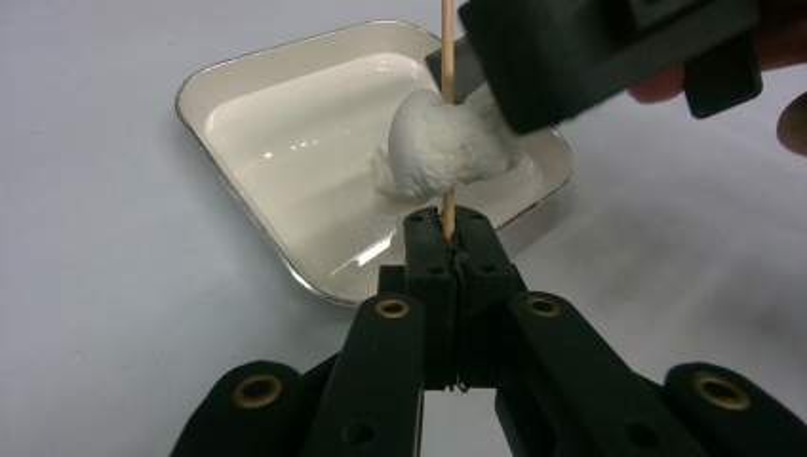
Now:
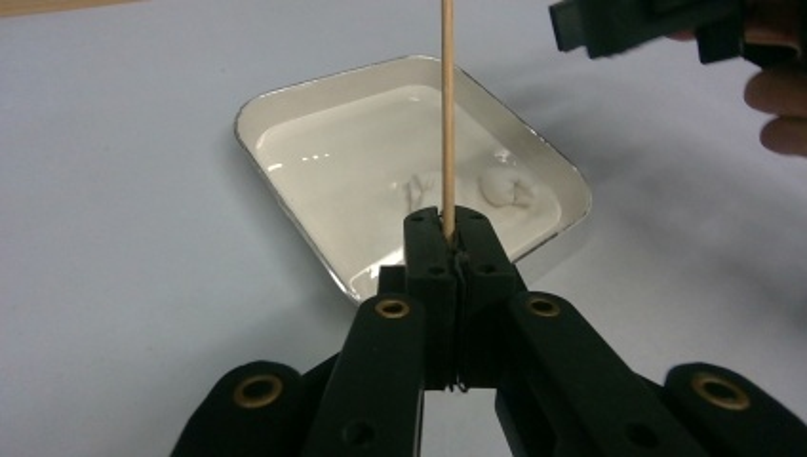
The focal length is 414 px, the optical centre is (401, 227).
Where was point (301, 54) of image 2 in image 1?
[257, 24]
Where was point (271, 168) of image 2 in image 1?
[221, 150]
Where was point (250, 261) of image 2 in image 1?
[198, 253]
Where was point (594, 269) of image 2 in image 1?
[579, 242]
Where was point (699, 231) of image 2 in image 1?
[690, 196]
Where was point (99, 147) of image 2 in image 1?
[25, 134]
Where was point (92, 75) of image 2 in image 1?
[16, 54]
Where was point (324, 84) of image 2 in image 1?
[279, 55]
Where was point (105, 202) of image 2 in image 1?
[31, 195]
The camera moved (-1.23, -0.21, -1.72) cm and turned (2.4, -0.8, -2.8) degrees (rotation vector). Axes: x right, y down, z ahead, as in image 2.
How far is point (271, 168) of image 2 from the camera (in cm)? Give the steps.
Same point in image 1: (221, 150)
Lens distortion: small
Without the rotation = (221, 150) rotated by (-2.4, 0.8, 2.8) degrees = (233, 160)
Parallax in x = 233 - 271 = -38 px
Pixels from centre = 233 - 401 = -168 px
Depth = (focal length * move right - pixels from centre * move ahead) / parallax = (414 * (-1.23) - (-168) * (-1.72)) / (-38) = (-509.22 - 288.96) / (-38) = -798.18 / (-38) = 21.0 cm
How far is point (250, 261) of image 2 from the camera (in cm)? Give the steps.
Same point in image 1: (198, 253)
Lens distortion: small
Without the rotation = (198, 253) rotated by (-2.4, 0.8, 2.8) degrees = (203, 260)
Parallax in x = 203 - 250 = -47 px
Pixels from centre = 203 - 401 = -198 px
Depth = (focal length * move right - pixels from centre * move ahead) / parallax = (414 * (-1.23) - (-198) * (-1.72)) / (-47) = (-509.22 - 340.56) / (-47) = -849.78 / (-47) = 18.1 cm
